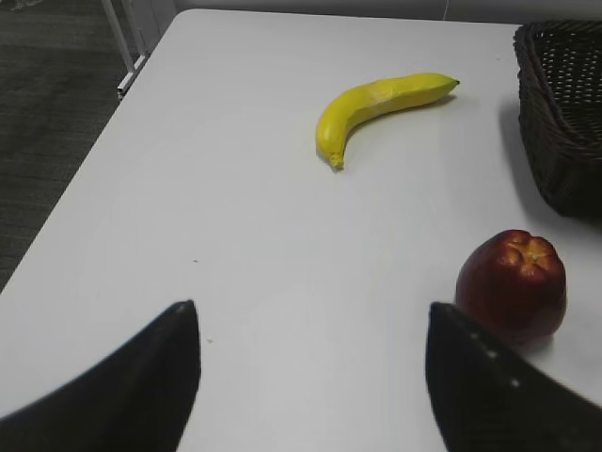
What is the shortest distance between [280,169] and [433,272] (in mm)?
181

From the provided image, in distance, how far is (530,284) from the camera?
0.303 meters

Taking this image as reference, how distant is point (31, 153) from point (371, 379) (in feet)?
5.038

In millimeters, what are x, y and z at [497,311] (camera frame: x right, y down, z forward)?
(131, 67, 315)

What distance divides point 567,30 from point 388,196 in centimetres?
25.5

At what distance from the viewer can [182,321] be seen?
0.104 metres

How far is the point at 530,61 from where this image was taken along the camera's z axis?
0.432 metres

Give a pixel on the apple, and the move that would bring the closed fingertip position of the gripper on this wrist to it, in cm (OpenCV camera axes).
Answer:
(512, 283), offset (13.5, 1.4, 18.7)

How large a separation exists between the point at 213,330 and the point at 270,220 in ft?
0.378

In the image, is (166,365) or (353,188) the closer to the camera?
(166,365)

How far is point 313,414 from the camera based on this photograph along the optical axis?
32.3cm

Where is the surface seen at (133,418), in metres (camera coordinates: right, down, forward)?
(-0.029, 0.035, 0.079)

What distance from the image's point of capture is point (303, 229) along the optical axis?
423 millimetres

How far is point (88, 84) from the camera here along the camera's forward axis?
175.0 cm

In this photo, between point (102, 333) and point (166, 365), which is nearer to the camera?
point (166, 365)

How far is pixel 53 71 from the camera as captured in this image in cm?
180.3

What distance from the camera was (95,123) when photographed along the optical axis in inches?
63.36
